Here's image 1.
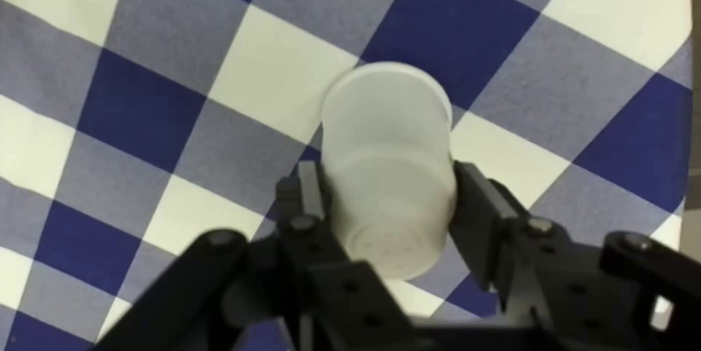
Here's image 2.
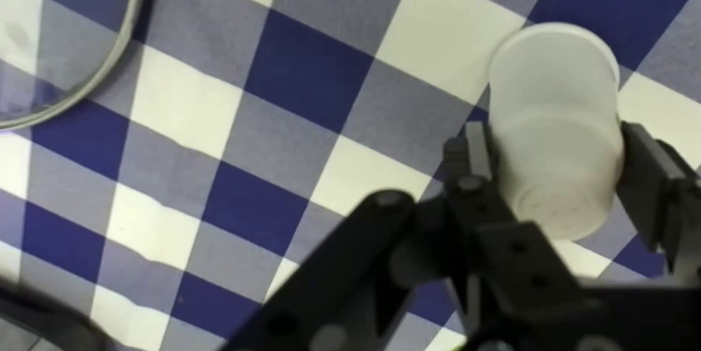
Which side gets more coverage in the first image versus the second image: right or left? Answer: Right
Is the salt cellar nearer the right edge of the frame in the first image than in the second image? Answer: No
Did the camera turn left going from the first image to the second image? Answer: Yes
